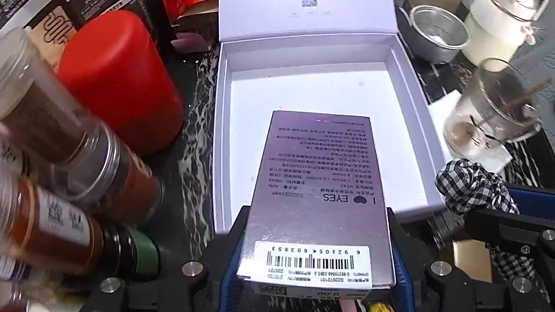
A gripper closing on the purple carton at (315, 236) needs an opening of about 4.9 cm.
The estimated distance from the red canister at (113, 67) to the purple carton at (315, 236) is 21.5 cm.
